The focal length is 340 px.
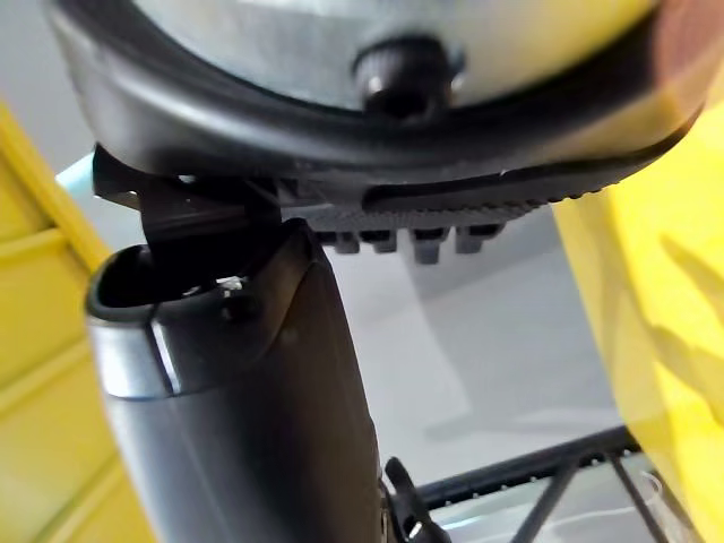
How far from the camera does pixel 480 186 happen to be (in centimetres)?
7.3

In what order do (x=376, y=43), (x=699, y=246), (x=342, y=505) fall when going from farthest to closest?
1. (x=699, y=246)
2. (x=342, y=505)
3. (x=376, y=43)

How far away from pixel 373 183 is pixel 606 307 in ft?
1.650

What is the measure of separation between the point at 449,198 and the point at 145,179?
62 millimetres

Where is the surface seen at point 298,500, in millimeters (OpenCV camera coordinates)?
(-12, 40, 60)

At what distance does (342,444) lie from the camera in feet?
0.227

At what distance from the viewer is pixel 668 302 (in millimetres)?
277

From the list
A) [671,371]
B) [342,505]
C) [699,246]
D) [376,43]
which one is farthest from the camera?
[671,371]

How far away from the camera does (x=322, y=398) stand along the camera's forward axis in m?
0.066

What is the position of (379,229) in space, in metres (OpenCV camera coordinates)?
(0.003, -0.012, 0.088)

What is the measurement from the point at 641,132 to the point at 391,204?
0.047 m

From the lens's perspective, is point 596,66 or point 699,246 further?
point 699,246

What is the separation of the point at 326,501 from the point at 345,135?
2.59 inches

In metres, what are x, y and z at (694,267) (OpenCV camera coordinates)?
(0.220, -0.006, 0.228)

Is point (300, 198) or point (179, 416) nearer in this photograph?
point (179, 416)

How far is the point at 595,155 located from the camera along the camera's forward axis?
64mm

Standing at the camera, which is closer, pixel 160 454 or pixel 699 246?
pixel 160 454

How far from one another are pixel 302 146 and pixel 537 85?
1.46 inches

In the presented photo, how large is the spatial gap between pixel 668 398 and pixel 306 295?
445 mm

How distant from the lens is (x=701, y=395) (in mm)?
274

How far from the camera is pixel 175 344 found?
0.162 ft

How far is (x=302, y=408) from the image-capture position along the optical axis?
61mm

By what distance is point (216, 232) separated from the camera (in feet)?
0.215
